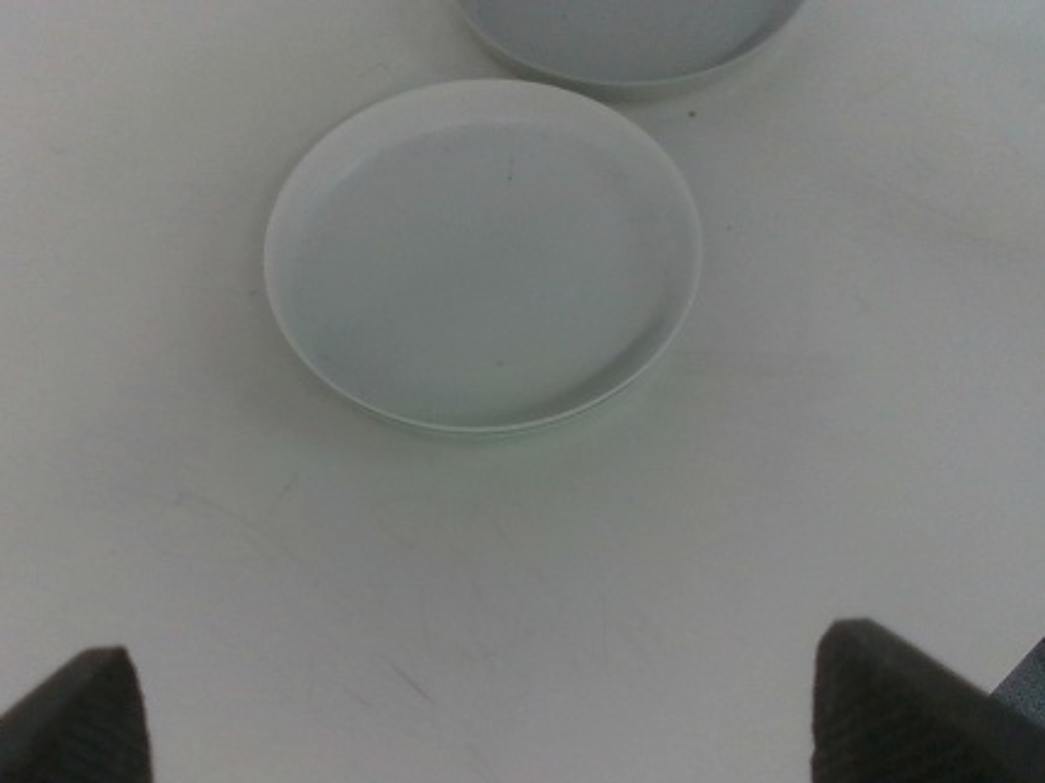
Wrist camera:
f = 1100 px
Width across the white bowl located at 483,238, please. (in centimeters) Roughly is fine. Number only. 19
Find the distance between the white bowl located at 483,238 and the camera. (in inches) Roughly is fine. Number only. 20
